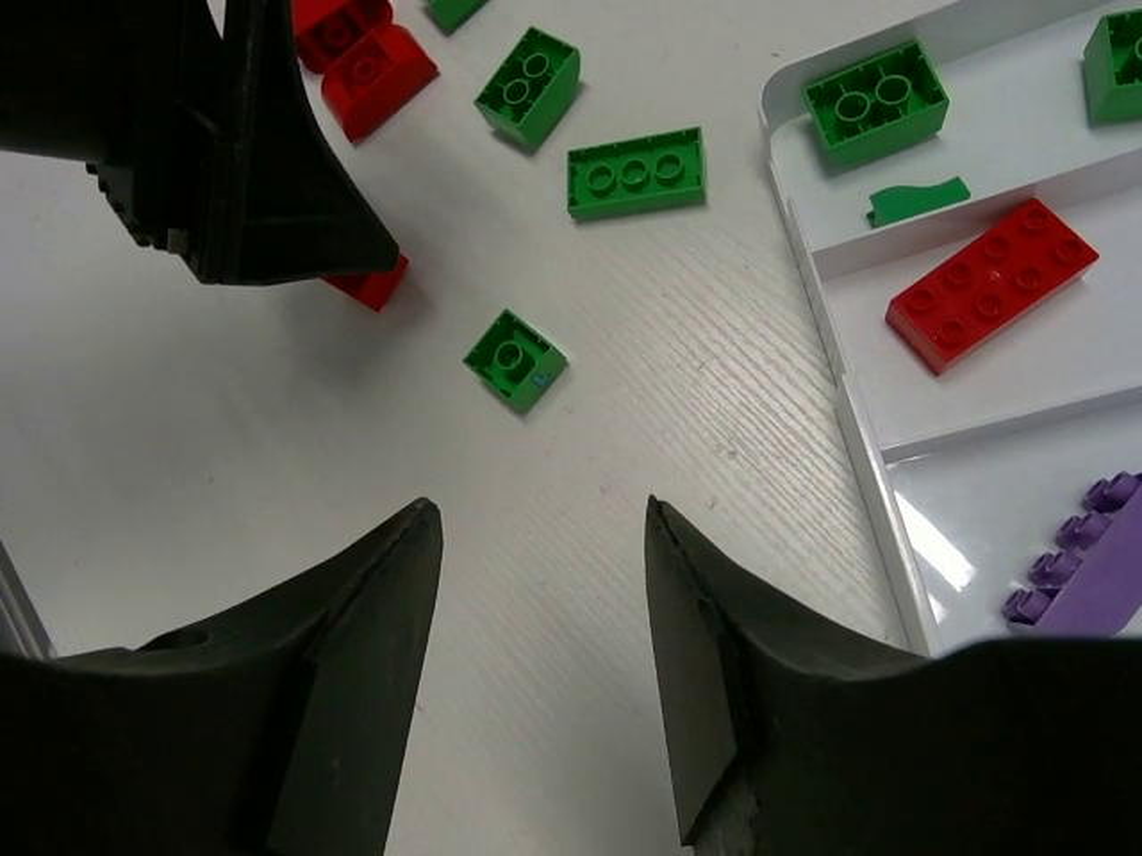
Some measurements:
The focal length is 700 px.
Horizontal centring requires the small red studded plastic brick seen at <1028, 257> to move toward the left.
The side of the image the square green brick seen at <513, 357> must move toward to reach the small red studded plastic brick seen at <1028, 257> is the right.
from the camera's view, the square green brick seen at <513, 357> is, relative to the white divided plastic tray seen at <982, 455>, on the left.
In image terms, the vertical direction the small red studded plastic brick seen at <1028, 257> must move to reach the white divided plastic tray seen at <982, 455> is down.
